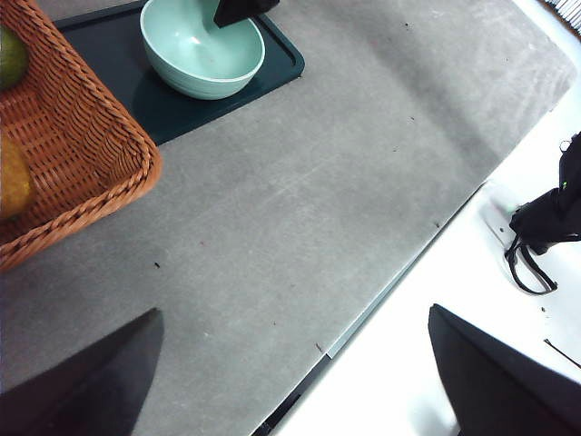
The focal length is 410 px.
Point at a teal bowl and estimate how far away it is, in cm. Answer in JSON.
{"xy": [206, 61], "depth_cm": 46.2}
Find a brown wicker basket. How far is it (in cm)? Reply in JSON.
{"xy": [93, 161], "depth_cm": 35.1}
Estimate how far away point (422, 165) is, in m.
0.529
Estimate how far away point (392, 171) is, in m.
0.505
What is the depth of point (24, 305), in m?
0.300
